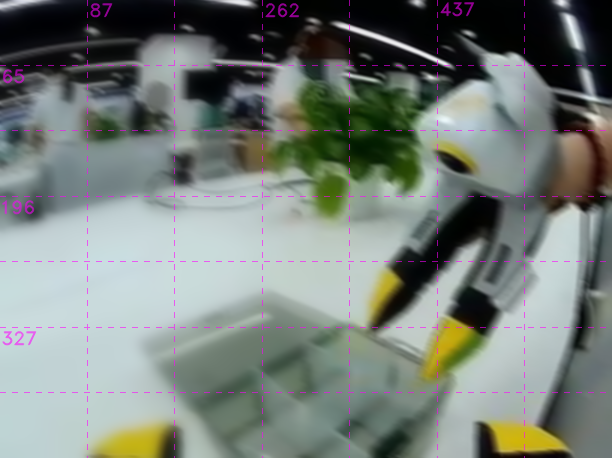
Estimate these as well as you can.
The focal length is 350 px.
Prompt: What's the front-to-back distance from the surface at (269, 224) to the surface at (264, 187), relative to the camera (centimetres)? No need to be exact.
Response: 37 cm

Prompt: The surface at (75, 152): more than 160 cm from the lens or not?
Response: no

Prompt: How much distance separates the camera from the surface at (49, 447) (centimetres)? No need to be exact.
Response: 19 cm

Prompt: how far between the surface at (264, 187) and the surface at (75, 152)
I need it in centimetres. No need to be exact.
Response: 67 cm

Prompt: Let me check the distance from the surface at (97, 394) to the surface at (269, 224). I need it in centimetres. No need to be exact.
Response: 53 cm

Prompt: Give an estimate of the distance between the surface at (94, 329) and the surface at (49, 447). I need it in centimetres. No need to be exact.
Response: 18 cm

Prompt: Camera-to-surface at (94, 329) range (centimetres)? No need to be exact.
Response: 36 cm

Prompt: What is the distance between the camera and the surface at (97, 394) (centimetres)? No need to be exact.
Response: 26 cm

